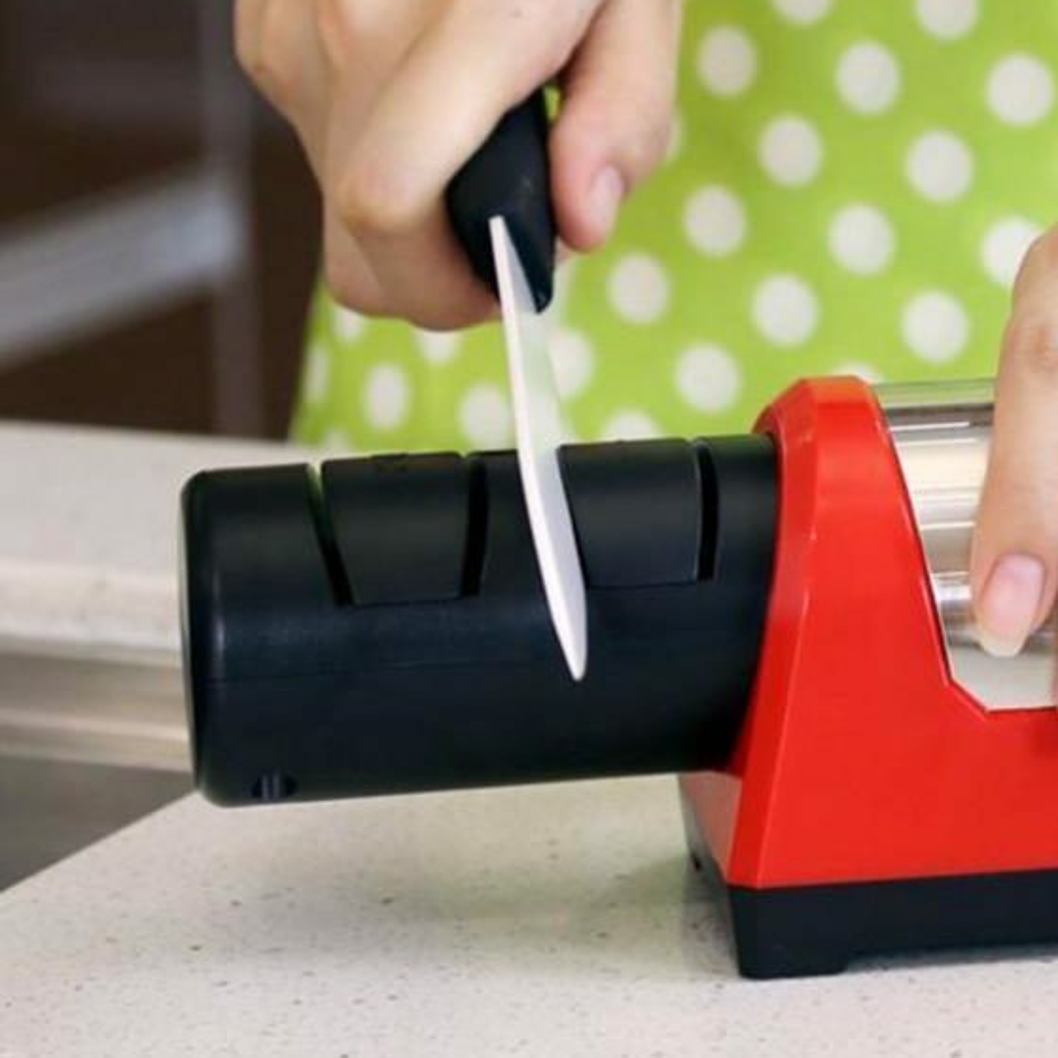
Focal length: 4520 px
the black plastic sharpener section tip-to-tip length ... 0.097m
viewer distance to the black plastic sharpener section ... 0.745m
